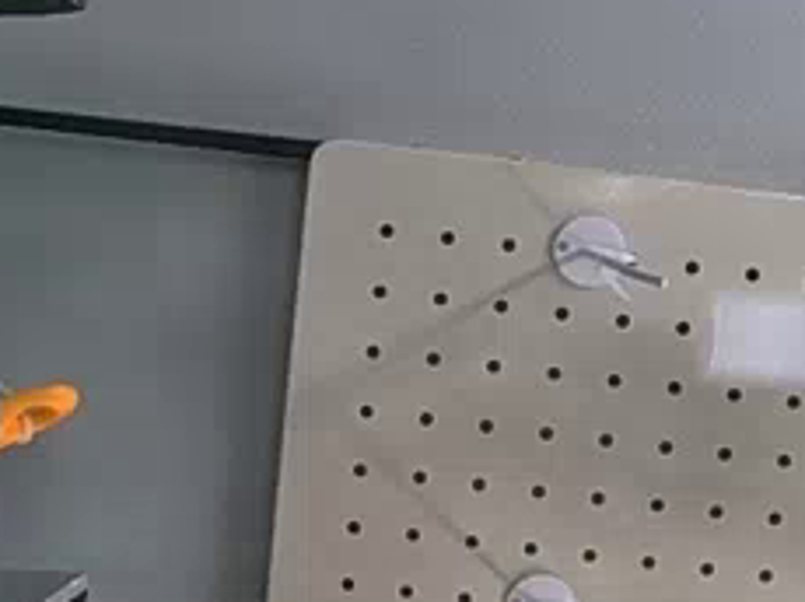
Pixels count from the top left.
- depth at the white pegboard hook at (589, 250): 354 millimetres
